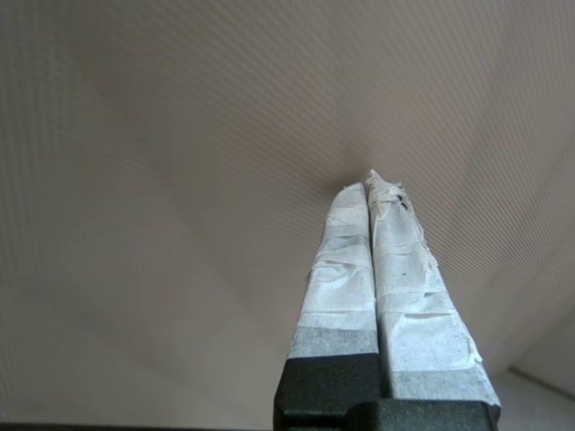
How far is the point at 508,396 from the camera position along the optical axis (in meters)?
0.70

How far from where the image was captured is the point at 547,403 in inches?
26.77

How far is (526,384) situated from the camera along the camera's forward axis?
27.70 inches

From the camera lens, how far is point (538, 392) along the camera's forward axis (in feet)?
2.27

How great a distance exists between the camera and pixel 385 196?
131mm
